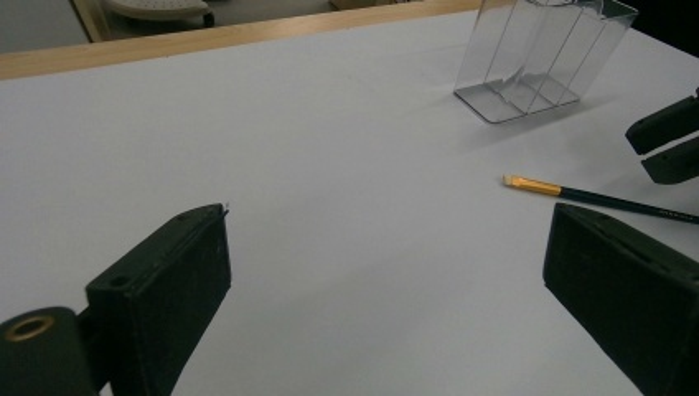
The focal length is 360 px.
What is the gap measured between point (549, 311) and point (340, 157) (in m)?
0.169

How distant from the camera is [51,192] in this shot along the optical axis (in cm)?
22.8

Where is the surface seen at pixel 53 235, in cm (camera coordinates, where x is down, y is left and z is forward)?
(2.2, 17.3, 20.7)

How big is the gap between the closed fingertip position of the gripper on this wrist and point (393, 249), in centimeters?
11.1

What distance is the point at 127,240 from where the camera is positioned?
20.9 centimetres

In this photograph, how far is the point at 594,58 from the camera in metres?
0.312

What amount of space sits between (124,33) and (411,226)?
183.5cm

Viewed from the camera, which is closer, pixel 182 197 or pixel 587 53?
pixel 182 197

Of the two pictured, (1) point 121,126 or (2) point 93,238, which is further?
(1) point 121,126

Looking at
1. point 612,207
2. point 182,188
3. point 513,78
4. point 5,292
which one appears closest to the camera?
point 5,292

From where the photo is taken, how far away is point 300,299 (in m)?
0.194

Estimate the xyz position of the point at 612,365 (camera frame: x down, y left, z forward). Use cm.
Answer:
(8.6, -13.5, 18.3)

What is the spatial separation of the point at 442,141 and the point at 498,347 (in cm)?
16.7

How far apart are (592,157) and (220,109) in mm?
315

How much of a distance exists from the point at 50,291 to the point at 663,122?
38.3 cm

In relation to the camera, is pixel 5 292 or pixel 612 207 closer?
pixel 5 292

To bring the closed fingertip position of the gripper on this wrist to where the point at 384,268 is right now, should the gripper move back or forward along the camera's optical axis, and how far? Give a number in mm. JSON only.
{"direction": "forward", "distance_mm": 98}

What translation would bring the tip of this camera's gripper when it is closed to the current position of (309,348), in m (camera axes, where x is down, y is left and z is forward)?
(0.067, 0.030, 0.063)

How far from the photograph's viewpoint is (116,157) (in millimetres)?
253

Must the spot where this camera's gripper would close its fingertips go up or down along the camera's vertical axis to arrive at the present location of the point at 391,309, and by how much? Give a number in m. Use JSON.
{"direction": "down", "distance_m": 0.053}

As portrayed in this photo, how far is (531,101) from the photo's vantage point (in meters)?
0.316

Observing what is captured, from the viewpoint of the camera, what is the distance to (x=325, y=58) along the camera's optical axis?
1.220 feet

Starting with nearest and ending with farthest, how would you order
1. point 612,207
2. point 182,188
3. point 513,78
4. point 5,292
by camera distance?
point 5,292 < point 182,188 < point 612,207 < point 513,78

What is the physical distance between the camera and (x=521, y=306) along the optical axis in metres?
0.202

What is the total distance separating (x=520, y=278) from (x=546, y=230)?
0.159 ft

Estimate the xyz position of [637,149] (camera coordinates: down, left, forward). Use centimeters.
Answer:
(-3.5, -20.5, 25.3)

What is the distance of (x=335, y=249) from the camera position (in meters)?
0.217
